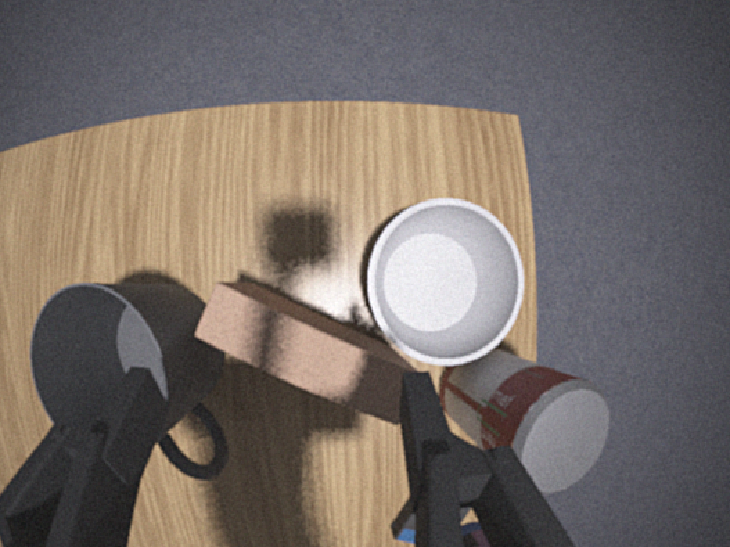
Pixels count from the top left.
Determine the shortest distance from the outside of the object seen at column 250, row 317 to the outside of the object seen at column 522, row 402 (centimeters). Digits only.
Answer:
4.6
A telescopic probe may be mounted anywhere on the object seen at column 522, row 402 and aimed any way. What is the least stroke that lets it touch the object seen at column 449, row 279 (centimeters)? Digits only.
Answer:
0.6
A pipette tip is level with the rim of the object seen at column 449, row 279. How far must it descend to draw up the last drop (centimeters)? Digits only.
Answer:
4.3
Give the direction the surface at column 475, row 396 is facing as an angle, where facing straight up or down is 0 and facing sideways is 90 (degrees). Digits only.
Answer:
90
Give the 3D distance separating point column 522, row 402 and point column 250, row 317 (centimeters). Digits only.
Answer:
14.0
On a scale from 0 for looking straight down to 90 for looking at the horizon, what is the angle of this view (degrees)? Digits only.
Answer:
7
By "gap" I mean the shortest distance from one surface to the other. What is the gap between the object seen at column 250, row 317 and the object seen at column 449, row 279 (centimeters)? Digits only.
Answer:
0.3
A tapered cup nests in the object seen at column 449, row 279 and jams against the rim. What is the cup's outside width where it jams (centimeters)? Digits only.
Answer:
9.9
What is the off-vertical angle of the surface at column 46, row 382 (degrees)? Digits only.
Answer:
0
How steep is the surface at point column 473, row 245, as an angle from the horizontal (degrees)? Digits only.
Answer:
65
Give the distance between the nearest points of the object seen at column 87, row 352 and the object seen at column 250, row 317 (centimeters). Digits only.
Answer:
1.3
